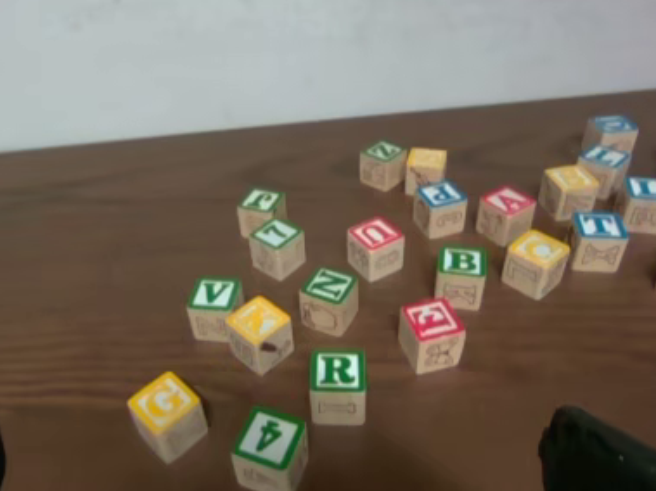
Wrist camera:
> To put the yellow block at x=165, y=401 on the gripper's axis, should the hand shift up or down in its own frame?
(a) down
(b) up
a
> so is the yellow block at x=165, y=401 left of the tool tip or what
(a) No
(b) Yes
b
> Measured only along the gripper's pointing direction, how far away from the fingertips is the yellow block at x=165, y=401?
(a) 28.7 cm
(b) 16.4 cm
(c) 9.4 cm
b
